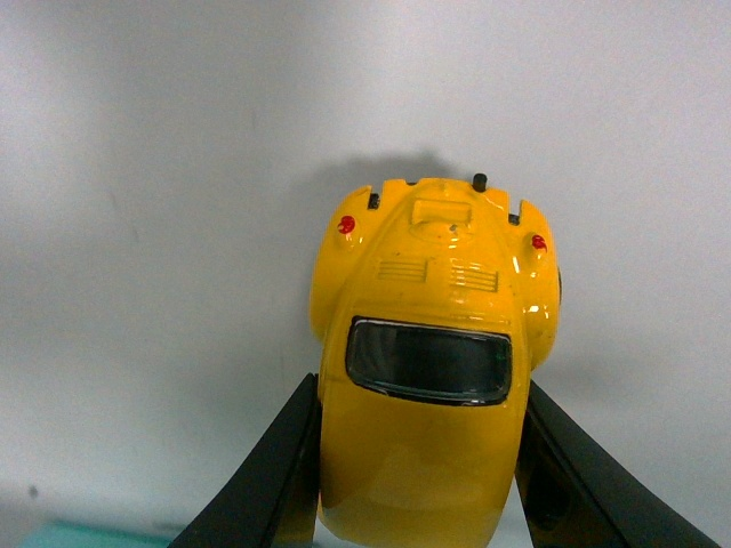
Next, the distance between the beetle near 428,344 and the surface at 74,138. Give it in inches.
4.0
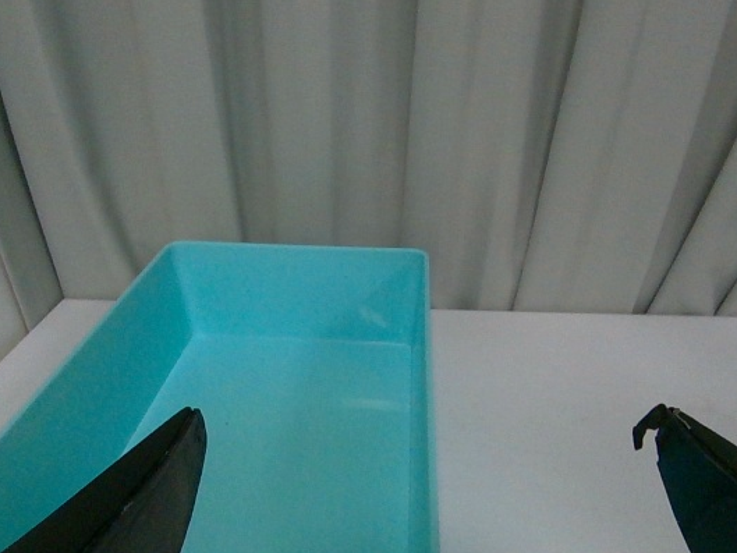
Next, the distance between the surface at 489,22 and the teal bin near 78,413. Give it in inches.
16.5
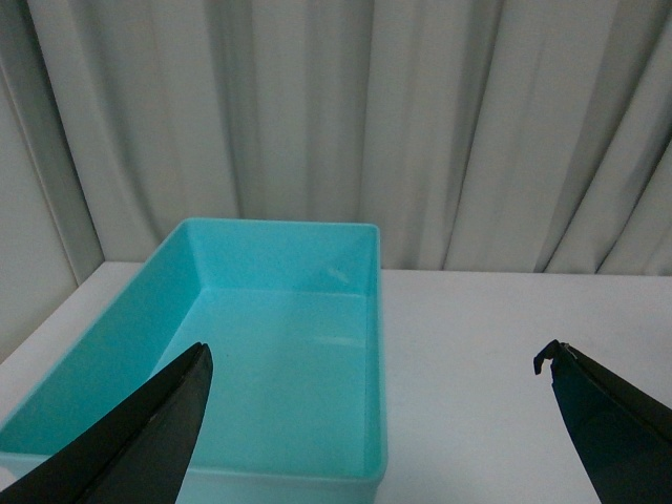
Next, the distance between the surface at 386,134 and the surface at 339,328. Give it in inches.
9.1
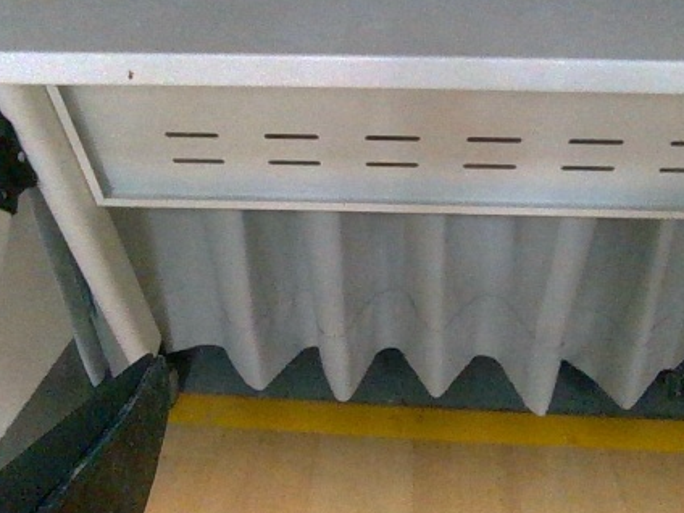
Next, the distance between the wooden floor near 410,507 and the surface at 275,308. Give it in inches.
10.7
